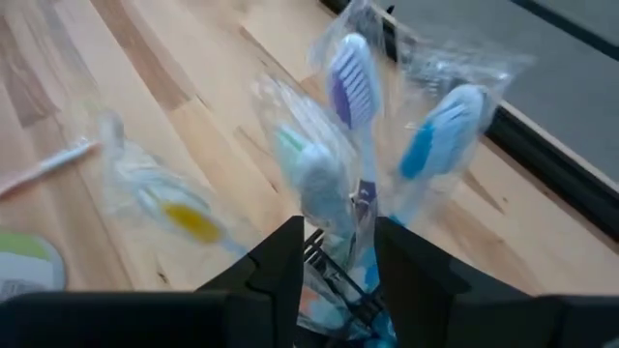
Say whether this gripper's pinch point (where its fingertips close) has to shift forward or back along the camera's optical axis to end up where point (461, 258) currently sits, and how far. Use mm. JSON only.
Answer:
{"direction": "forward", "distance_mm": 134}

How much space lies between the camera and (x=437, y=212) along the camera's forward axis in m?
0.260

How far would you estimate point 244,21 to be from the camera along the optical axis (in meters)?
0.375

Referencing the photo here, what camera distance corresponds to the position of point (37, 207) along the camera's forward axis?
11.47 inches

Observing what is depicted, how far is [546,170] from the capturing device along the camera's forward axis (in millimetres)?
259

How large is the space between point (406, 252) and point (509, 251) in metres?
0.216

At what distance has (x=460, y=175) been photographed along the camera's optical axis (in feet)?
0.893

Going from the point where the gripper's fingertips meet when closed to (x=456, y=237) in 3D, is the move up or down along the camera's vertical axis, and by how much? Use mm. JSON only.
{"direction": "down", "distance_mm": 31}

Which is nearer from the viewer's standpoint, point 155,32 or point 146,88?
point 146,88

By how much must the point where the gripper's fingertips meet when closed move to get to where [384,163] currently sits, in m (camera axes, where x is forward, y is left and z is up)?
(0.174, -0.057, 0.029)

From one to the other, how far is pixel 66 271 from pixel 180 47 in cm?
25.8

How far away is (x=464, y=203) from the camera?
0.857 feet

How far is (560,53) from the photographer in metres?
1.385

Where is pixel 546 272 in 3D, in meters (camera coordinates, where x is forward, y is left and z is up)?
(0.234, -0.179, -0.073)

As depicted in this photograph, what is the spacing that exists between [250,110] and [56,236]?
0.209m

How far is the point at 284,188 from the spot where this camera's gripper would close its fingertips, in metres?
0.175

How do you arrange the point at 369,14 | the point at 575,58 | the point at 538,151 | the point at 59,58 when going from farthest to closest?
the point at 575,58 > the point at 59,58 > the point at 369,14 > the point at 538,151

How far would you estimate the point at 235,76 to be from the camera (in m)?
0.341

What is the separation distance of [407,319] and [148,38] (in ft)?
1.389

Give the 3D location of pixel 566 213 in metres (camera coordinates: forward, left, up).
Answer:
(0.251, -0.207, -0.031)

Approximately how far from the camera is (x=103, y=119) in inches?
13.00

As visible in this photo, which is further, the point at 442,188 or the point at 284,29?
the point at 284,29

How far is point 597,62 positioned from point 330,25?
5.259 ft

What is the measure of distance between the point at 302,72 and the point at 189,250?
8.23 inches

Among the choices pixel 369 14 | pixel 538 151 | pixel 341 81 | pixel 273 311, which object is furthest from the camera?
pixel 369 14

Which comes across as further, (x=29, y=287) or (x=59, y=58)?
(x=59, y=58)

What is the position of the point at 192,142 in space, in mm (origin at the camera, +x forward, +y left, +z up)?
(309, 115, 32)
